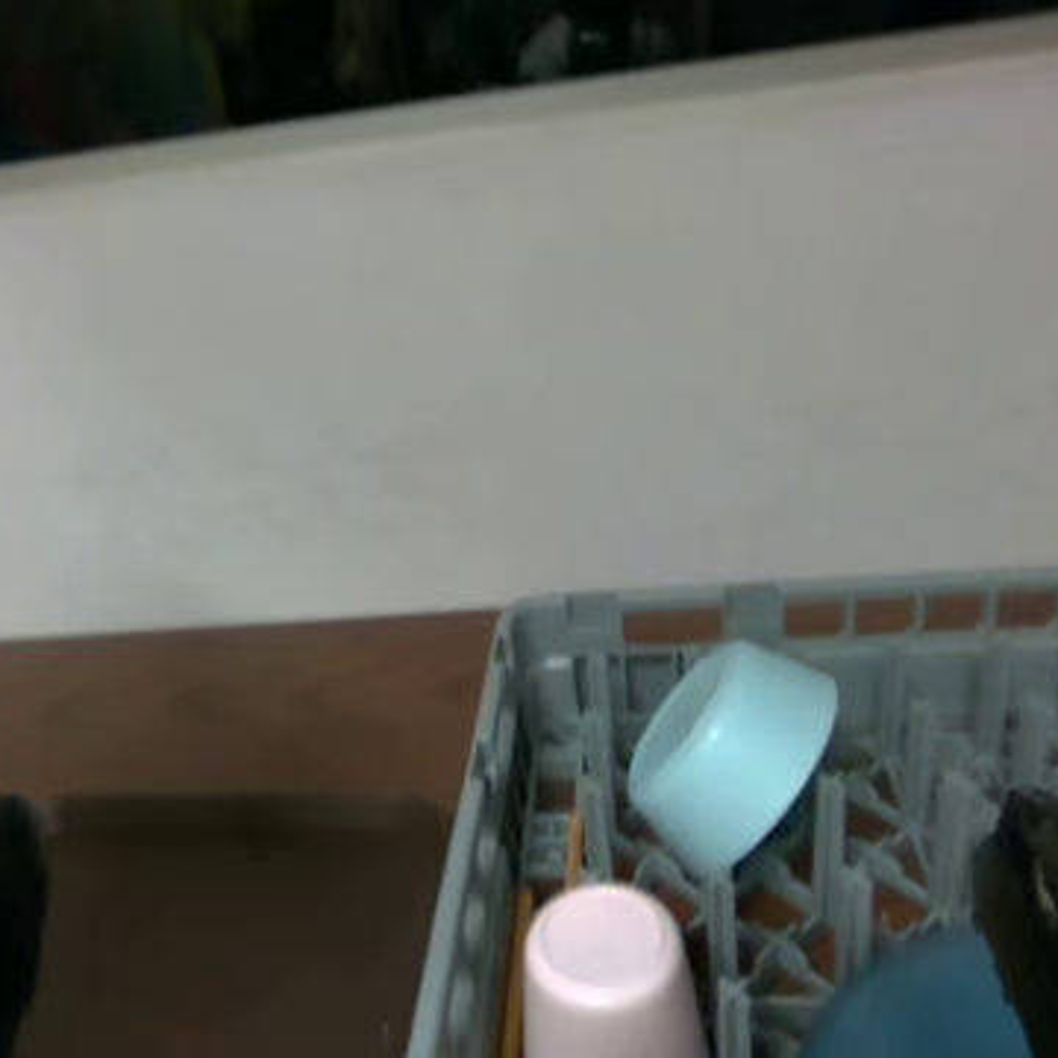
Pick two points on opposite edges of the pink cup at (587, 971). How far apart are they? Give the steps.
Actual size ≈ 5.6 cm
Edge pixels: (527, 971), (686, 971)
Apparent size = 686 − 527 = 159 px
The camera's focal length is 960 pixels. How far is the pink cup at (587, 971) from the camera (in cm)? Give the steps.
Depth = focal length × actual size ÷ apparent size = 960 × 5.6 ÷ 159 = 33.8 cm
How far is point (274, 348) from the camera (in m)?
0.700
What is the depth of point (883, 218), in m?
0.625
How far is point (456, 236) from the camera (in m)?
0.656
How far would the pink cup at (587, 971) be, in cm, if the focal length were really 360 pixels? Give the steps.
Depth = focal length × actual size ÷ apparent size = 360 × 5.6 ÷ 159 = 12.7 cm
